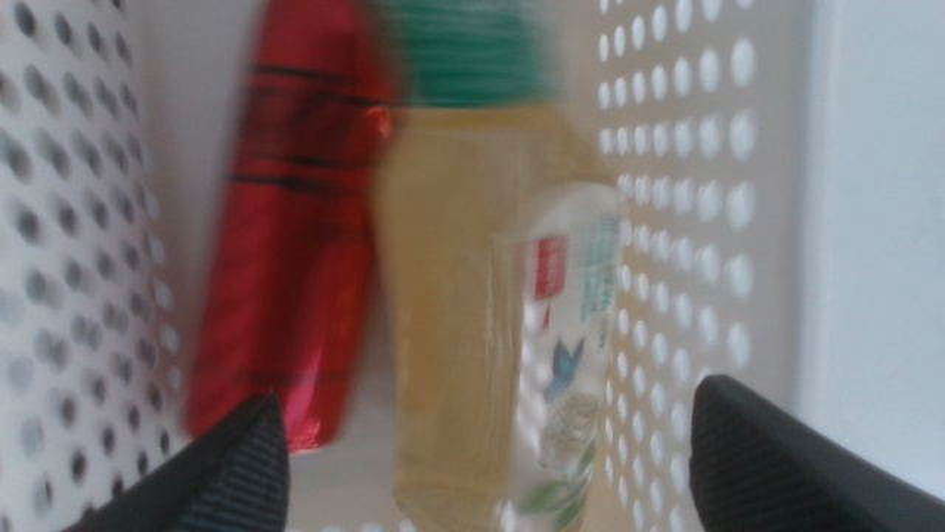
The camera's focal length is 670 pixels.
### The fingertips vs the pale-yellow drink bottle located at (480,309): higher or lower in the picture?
lower

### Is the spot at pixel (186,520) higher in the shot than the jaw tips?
no

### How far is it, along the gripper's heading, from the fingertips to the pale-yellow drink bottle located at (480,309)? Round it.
5 cm

